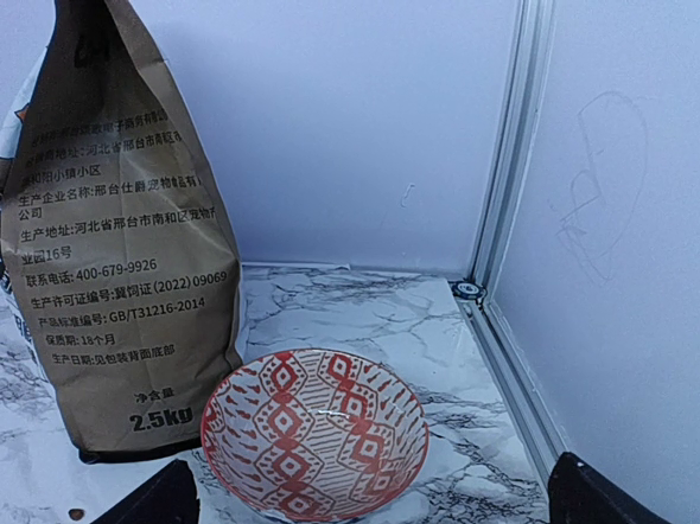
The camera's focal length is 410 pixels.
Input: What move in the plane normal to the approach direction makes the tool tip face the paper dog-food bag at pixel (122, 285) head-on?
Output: left: 12 cm, up: 1 cm
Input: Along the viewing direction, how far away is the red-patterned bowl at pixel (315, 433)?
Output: 25 cm
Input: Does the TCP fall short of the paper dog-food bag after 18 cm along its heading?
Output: no
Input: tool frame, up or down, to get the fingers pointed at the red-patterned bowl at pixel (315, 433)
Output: down
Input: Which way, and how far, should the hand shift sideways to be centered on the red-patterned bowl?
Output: left: 4 cm
